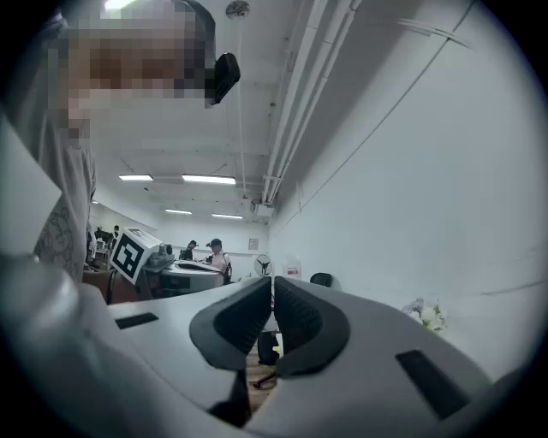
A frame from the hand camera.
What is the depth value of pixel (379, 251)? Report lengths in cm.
Around 65.5 cm
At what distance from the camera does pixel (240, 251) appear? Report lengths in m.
Around 5.246 m
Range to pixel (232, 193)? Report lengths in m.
Around 4.280 m
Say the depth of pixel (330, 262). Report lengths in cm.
Around 119.7 cm
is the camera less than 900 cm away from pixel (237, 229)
Yes
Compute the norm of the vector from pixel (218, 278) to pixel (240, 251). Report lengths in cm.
Around 542.5 cm
